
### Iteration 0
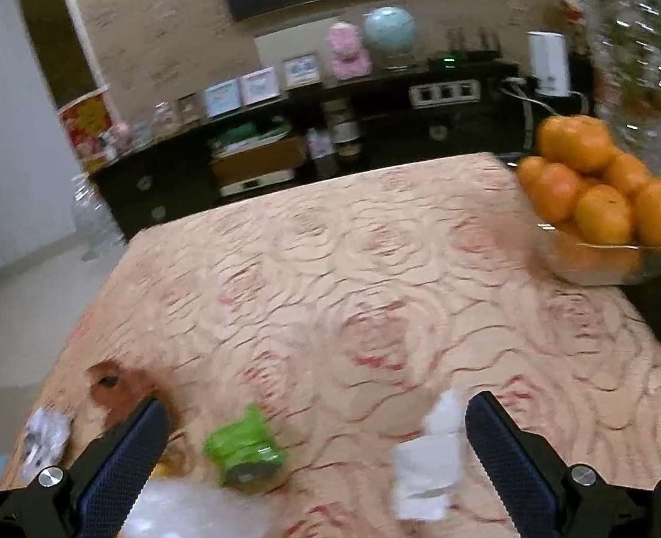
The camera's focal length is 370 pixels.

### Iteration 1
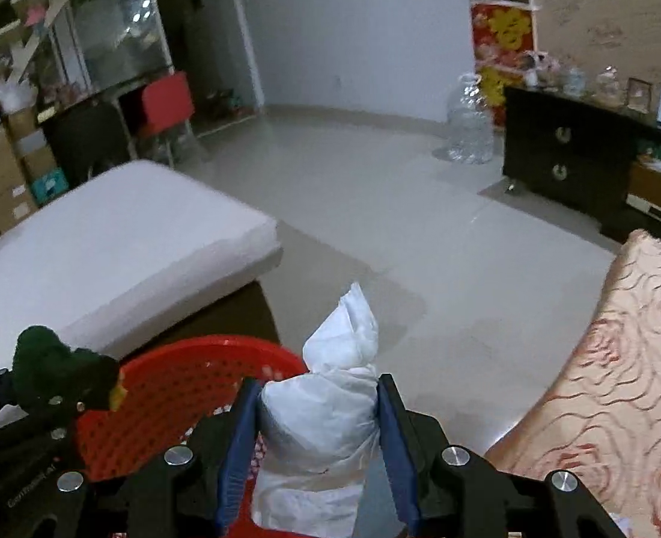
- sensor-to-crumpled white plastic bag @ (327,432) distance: 99 mm
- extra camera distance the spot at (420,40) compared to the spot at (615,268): 1386 mm
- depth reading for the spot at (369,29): 1985 mm
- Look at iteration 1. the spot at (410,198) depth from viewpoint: 1419 mm
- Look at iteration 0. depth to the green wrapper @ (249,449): 214 mm
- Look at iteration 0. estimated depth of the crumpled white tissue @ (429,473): 186 mm
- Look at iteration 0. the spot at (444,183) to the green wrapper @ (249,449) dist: 421 mm
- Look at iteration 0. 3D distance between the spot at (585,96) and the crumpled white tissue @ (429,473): 1440 mm
